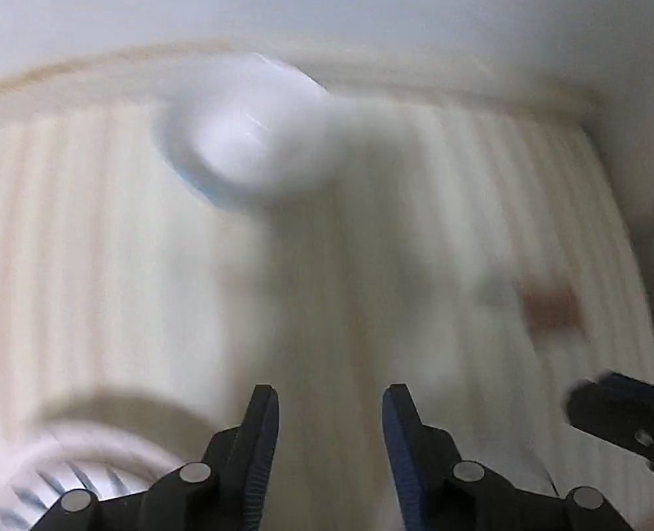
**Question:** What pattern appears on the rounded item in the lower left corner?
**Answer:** Dark radiating dashes

**Question:** Estimate depth: the surface at (172, 286). [cm]
**Answer:** 26.3

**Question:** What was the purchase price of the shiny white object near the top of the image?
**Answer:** The price cannot be determined from the photo.

**Question:** How far back from the lens is the point at pixel (245, 151), in cm?
**Answer:** 30.3

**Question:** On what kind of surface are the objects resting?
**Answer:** The objects are resting on a pale, beige surface with streaks resembling wood grain.

